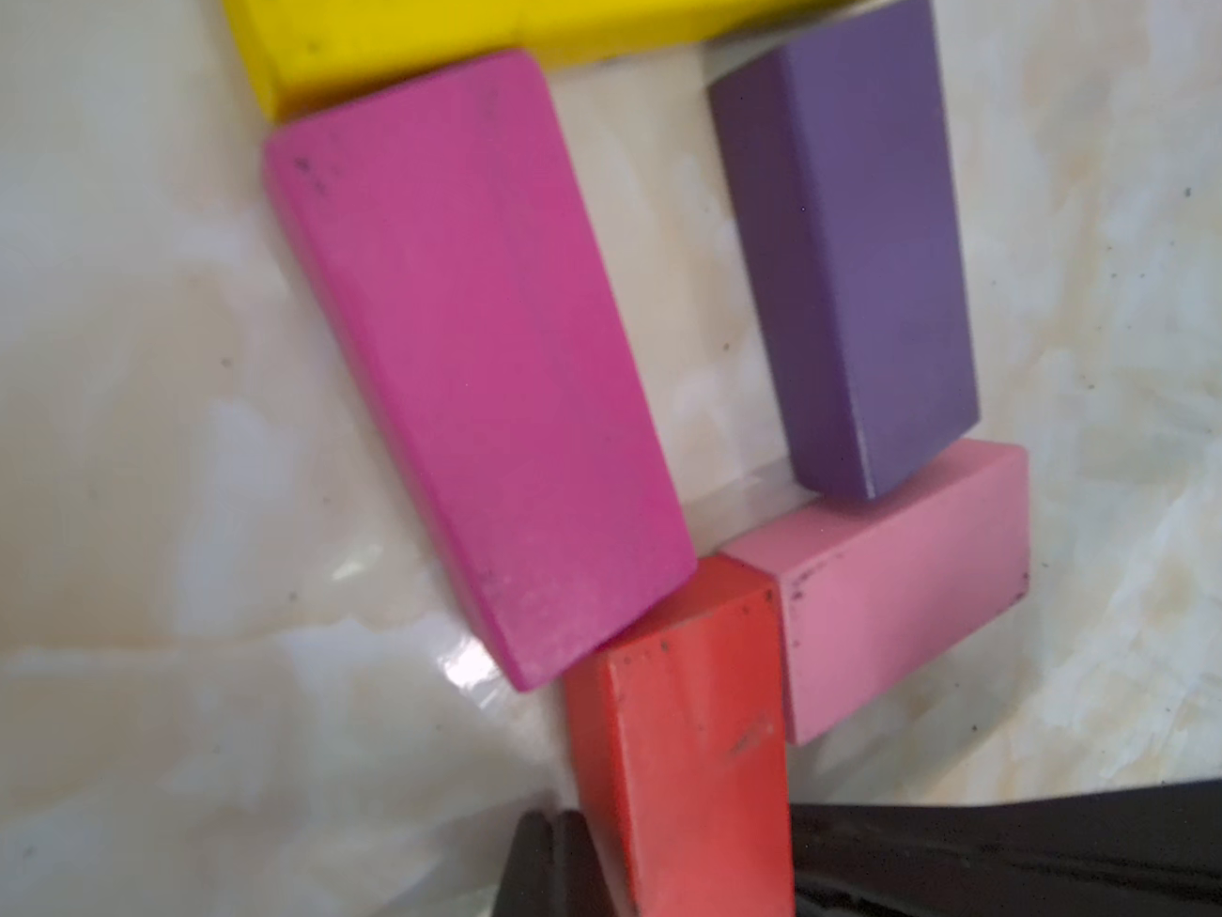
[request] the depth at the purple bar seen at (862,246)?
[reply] 8.6 cm
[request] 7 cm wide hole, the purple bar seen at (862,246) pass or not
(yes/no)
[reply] Yes
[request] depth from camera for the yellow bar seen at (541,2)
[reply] 6.1 cm
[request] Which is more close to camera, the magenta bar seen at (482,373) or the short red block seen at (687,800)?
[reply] The magenta bar
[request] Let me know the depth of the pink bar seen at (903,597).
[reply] 10.2 cm
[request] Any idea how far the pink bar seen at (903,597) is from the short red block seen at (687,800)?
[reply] 4.8 cm
